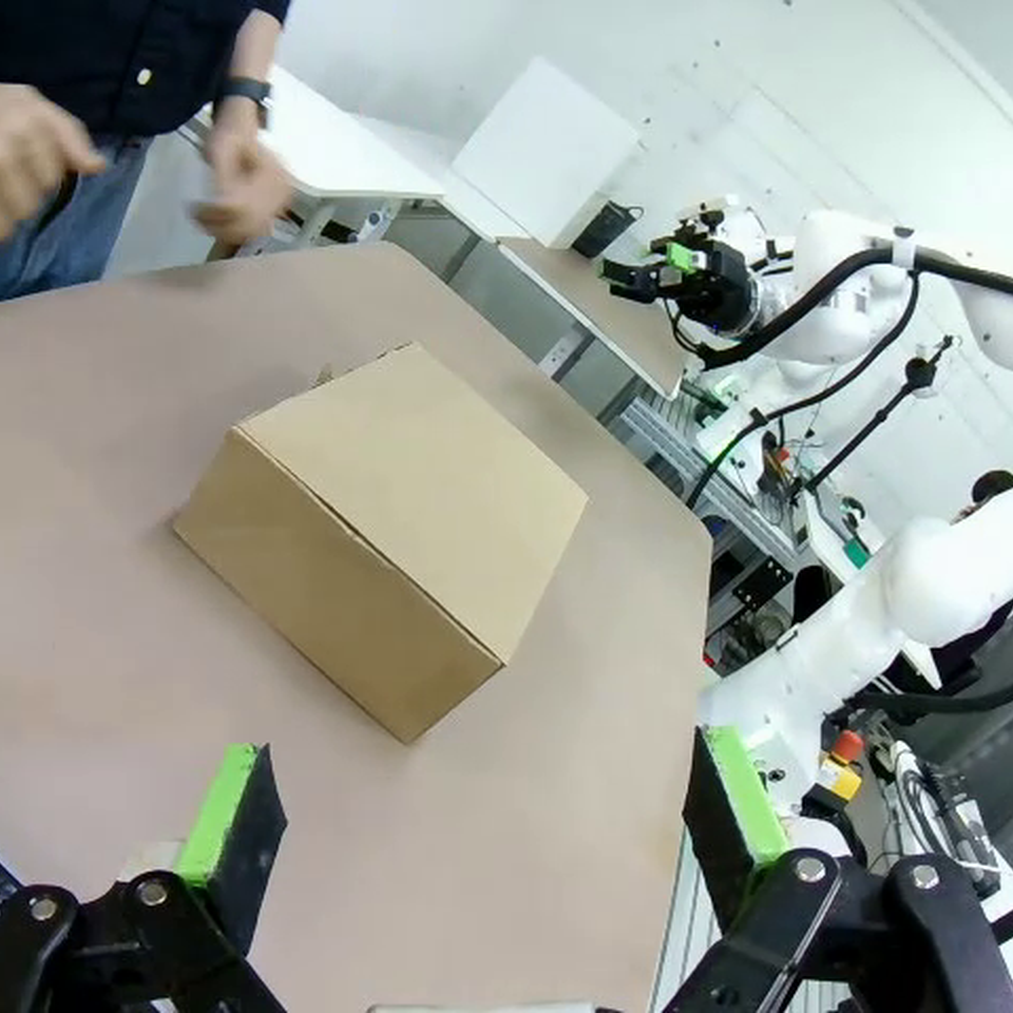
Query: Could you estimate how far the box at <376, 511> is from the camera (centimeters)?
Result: 38.9 cm
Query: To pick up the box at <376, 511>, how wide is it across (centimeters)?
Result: 17.5 cm
